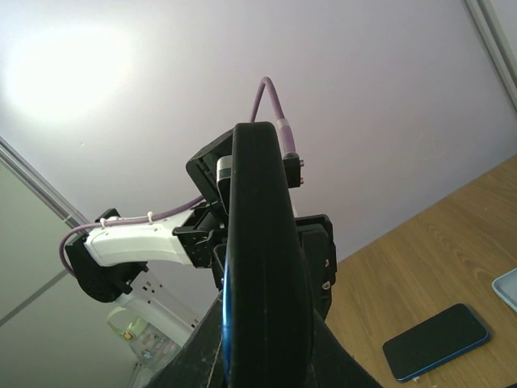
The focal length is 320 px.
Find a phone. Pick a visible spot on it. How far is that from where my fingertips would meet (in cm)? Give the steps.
Where the fingertips would meet: pixel (261, 303), depth ≈ 9.6 cm
Phone: pixel (453, 331), depth ≈ 46.0 cm
Forward = object depth - fingertip depth = 46.0 - 9.6 = 36.4 cm
Right of the fingertips ≈ 28.5 cm
Down from the fingertips ≈ 16.8 cm
Distance = sqrt(forward^2 + right^2 + down^2) = sqrt(36.4^2 + 28.5^2 + 16.8^2) = 49.2 cm
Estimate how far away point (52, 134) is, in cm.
75.6
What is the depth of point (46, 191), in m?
0.793
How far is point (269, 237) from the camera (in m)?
0.067
